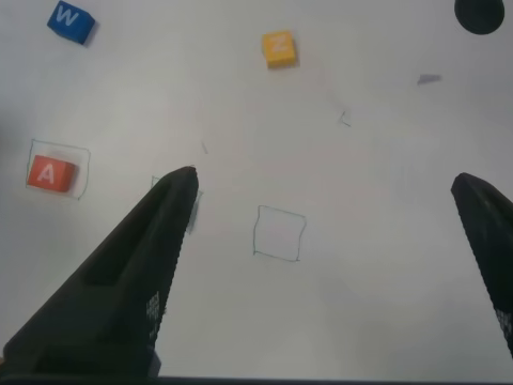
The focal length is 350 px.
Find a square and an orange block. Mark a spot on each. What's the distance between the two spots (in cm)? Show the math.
Square: at (280, 225), depth ≈ 35.5 cm
Orange block: at (51, 171), depth ≈ 32.5 cm
Difference across the image ≈ 22.1 cm
Depth difference = 35.5 - 32.5 = 3.0 cm
Straight-line distance = √(difference across the image² + depth difference²) = √(22.1² + 3.0²) = 22.3 cm
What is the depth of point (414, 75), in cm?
37.7
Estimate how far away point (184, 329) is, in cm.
33.9
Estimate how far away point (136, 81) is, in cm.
35.2
